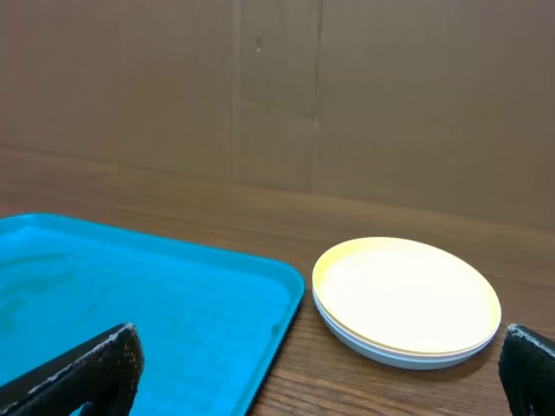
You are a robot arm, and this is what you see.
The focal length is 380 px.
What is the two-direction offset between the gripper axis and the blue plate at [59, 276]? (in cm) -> left by 28.3 cm and down by 16.5 cm
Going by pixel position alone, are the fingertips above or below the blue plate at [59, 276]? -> below
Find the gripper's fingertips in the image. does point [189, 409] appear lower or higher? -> lower
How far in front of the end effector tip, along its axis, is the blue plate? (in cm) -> 26.1 cm
